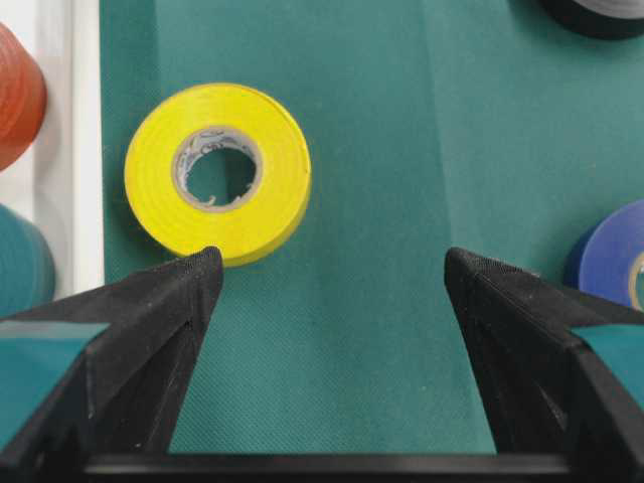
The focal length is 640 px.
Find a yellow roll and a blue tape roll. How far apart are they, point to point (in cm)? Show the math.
Yellow roll: pixel (206, 118), depth ≈ 26.1 cm
Blue tape roll: pixel (27, 281), depth ≈ 24.1 cm
Difference across the image ≈ 9.2 cm
Depth difference = 26.1 − 24.1 = 2.0 cm
Distance = √(difference across the image² + depth difference²) = √(9.2² + 2.0²) = 9.4 cm
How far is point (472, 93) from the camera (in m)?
0.282
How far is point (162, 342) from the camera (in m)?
0.124
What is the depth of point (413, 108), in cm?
28.0
